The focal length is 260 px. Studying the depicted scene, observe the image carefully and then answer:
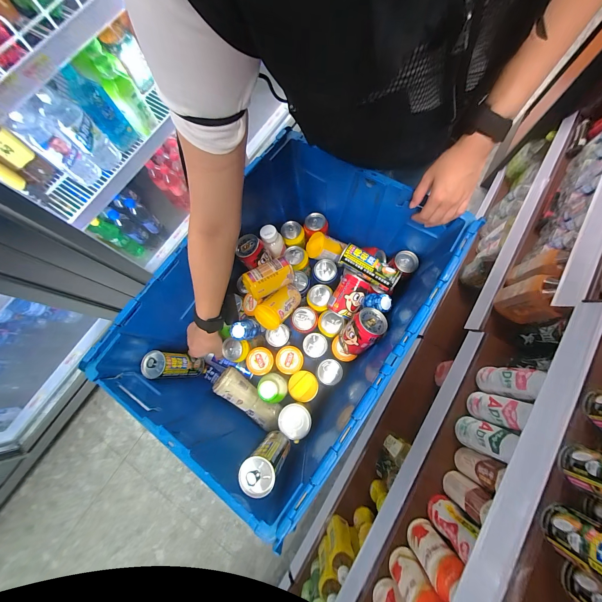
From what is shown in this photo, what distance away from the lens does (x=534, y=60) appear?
301 mm

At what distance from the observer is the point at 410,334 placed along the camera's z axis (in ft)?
1.265

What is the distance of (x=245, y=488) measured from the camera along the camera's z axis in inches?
14.59

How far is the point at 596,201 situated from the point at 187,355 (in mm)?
902

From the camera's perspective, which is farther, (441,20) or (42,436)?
(42,436)

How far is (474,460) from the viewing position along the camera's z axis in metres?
0.533

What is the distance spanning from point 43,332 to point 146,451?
65.4 centimetres

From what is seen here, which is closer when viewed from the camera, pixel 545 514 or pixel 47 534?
pixel 545 514

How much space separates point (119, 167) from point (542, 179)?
134.0 cm

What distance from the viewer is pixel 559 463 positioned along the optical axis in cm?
32.7

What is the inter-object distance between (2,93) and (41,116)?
5.87 inches

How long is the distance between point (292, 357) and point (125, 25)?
1.036m

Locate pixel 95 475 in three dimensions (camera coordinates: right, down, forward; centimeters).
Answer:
(-83.5, 70.9, 103.8)

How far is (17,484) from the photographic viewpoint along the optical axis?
0.991 m

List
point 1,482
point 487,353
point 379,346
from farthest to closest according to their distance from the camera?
1. point 1,482
2. point 487,353
3. point 379,346

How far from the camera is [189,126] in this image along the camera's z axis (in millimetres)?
233

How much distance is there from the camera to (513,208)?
0.890 meters

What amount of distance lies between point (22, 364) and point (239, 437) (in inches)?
45.67

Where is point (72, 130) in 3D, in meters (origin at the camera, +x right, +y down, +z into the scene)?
(-0.586, -0.437, 0.655)

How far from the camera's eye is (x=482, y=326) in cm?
68.9

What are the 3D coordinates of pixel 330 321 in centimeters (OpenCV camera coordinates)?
(6.8, 4.7, 58.8)

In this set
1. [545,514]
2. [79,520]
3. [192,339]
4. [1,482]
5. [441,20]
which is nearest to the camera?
[441,20]

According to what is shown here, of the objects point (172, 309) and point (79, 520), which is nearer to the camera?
point (172, 309)
